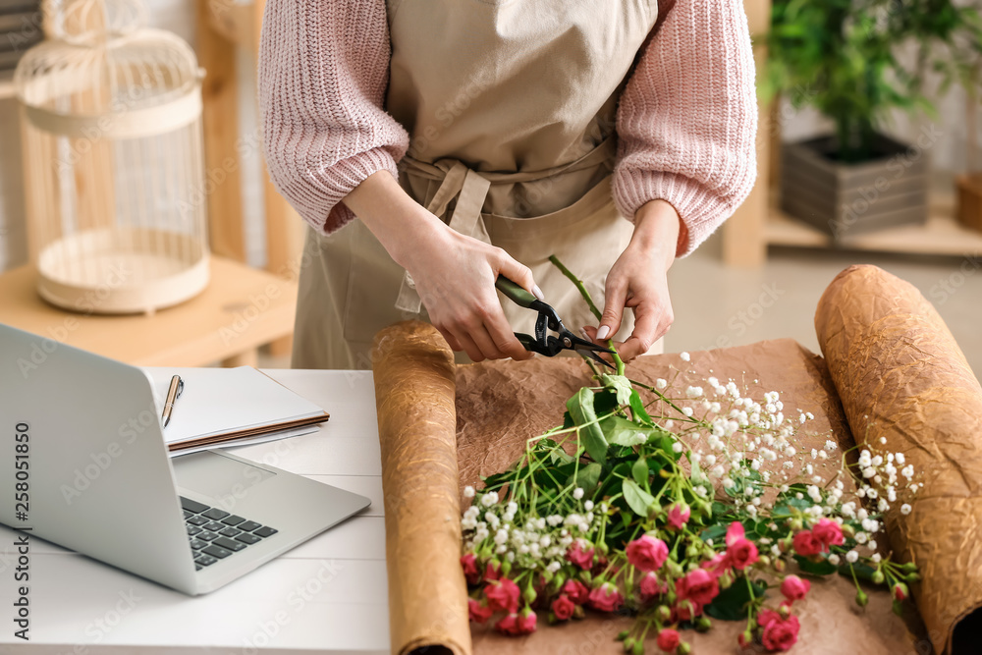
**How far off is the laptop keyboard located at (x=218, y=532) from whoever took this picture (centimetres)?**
118.1 cm

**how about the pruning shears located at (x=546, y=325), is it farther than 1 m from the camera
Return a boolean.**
true

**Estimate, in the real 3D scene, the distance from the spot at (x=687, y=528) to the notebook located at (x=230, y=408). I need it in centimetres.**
45.2 cm

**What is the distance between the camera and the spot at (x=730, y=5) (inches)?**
57.9 in

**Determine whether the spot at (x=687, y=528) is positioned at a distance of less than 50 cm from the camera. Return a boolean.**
false

